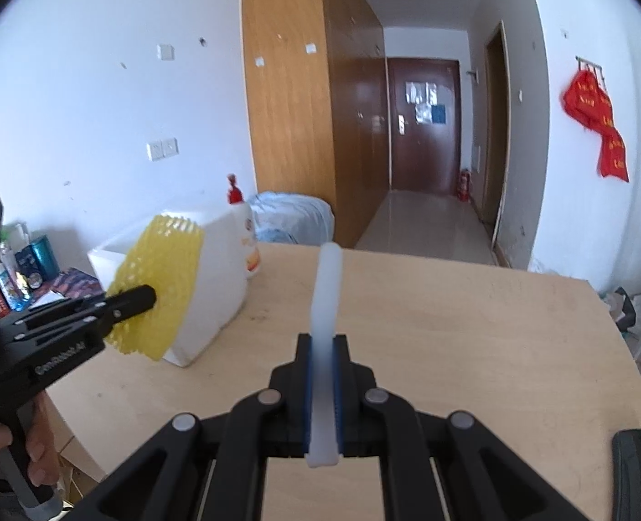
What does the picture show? A black gripper is over a light wooden table with a white container and a bottle on it, and a hallway leads to a brown door behind.
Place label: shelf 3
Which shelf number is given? The label gives shelf 3.
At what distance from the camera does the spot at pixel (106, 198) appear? 2.9 ft
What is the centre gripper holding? It has a long white strip between its jaws.
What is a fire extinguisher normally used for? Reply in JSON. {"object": "fire extinguisher", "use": "putting out fires"}
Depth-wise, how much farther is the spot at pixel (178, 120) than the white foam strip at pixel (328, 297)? 3.4 ft
